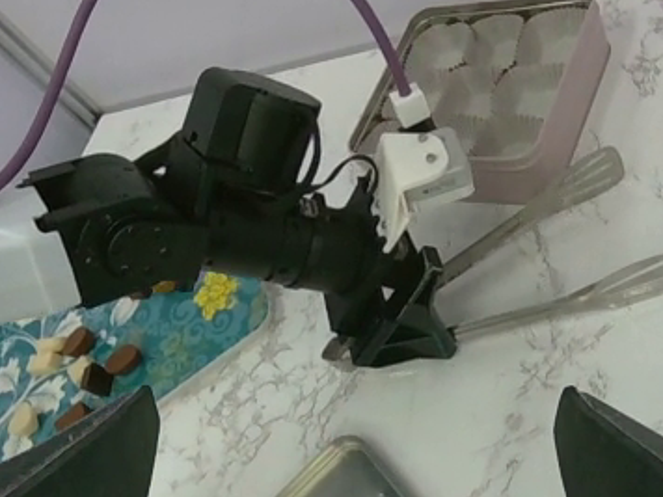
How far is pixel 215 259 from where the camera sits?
1.432ft

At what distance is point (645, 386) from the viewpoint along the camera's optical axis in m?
0.454

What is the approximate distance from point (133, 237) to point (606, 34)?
47.5 cm

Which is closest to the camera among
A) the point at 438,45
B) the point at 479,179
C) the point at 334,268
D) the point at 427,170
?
the point at 427,170

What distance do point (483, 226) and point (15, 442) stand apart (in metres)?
0.517

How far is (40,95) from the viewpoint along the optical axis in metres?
1.051

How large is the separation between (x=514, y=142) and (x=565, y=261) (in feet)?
0.403

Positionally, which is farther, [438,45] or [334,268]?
[438,45]

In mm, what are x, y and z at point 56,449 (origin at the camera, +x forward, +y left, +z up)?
(110, 42, -31)

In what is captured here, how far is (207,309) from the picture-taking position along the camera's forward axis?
703 millimetres

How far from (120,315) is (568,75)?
0.497 m

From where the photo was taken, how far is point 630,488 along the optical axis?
10.4cm

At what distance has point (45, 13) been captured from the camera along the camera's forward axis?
959 mm

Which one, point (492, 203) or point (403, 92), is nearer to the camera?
point (403, 92)

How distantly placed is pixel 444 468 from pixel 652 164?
0.278 metres

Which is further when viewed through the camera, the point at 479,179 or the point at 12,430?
the point at 12,430

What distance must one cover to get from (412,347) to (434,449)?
7.5cm

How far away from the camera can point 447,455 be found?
49.7cm

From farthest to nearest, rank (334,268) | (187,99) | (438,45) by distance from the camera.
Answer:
(187,99)
(438,45)
(334,268)

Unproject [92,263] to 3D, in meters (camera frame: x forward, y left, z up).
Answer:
(0.381, 0.123, -0.008)

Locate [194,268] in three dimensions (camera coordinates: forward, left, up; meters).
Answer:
(0.414, 0.077, -0.012)

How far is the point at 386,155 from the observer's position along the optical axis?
43.5 centimetres

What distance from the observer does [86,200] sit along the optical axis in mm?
383
